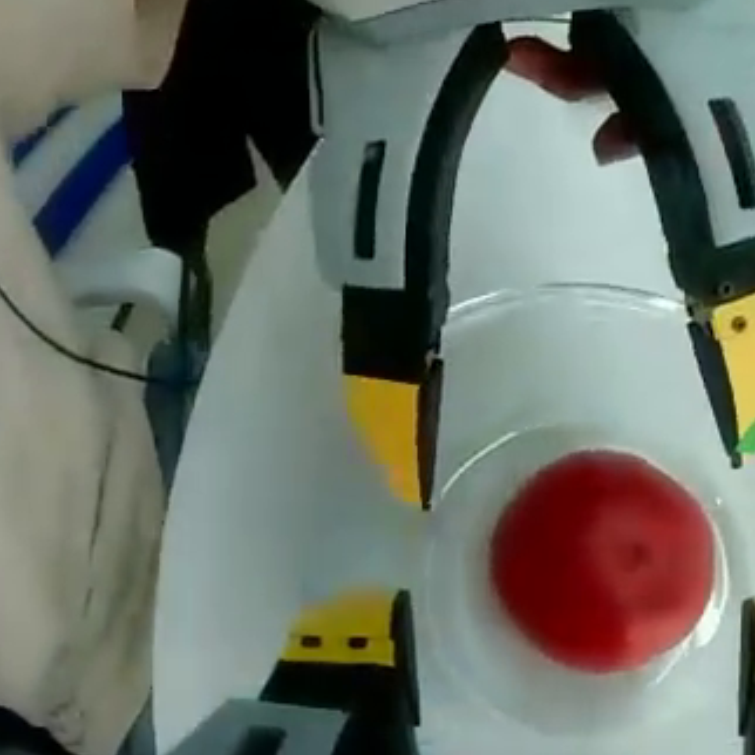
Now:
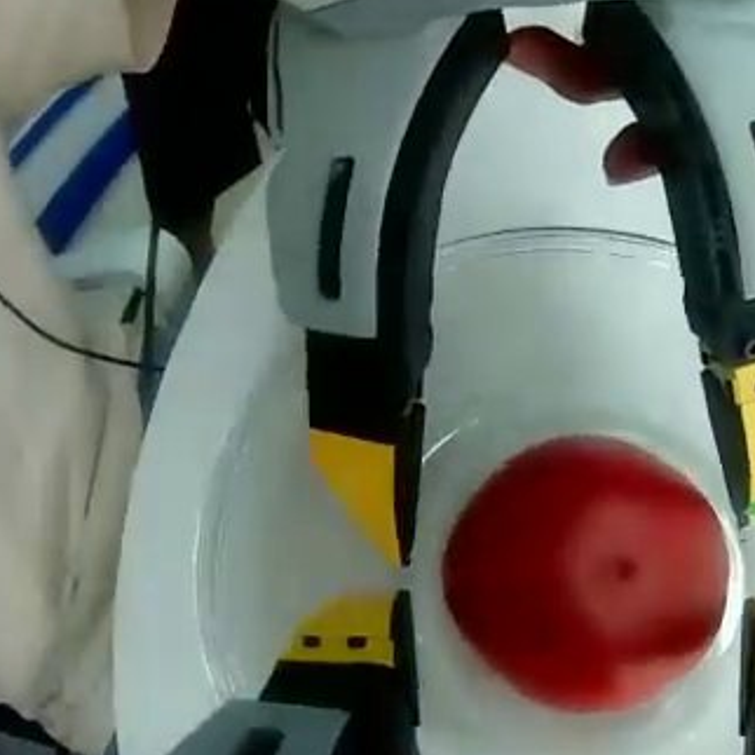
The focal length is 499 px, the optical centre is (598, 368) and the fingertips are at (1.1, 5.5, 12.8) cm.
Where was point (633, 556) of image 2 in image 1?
[638, 541]
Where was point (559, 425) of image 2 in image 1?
[562, 442]
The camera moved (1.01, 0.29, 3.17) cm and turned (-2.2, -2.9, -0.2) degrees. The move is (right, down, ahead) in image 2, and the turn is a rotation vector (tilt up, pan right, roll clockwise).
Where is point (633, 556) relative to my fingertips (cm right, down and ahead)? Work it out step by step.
Match in image 1: (638, 541)
Lens distortion: small
Without the rotation = (638, 541) rotated by (2.2, 2.9, 0.2) degrees = (662, 521)
Parallax in y = 521 - 556 = -35 px
Pixels from centre = 521 - 368 = 153 px
Depth = (focal length * move down - pixels from centre * move ahead) / parallax = (499 * 0.29 - 153 * 3.17) / (-35) = (144.71 - 485.01) / (-35) = -340.3 / (-35) = 9.7 cm
Right of the camera: about 0.7 cm
Down from the camera: about 3.9 cm
Offset = (right, down, depth) - fingertips = (0.7, 3.9, 9.7) - (1.1, 5.5, 12.8) = (-0.4, -1.6, -3.1) cm
Would the fingertips close on that exact spot? maybe
